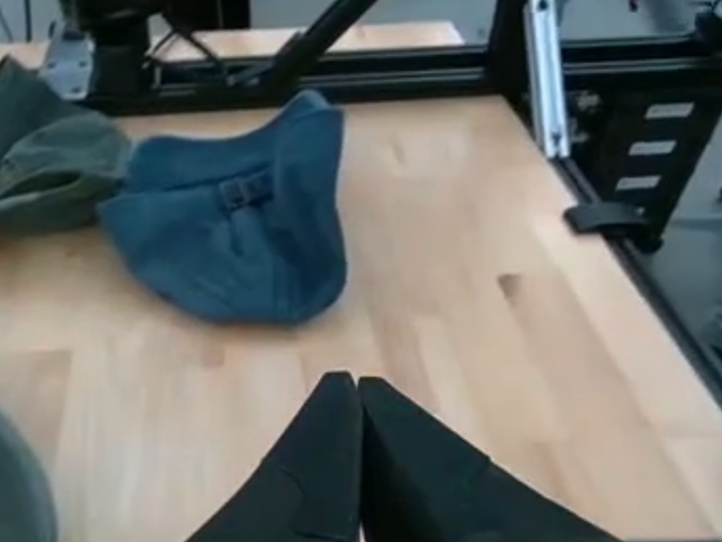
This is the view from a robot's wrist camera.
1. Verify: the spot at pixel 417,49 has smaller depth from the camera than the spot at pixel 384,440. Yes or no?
no
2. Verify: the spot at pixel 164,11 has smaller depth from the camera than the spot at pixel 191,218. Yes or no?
no
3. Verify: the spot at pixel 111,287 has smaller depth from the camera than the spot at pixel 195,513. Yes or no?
no
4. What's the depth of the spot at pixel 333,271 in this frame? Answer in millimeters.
433
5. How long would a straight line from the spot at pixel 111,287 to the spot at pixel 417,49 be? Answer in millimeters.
436
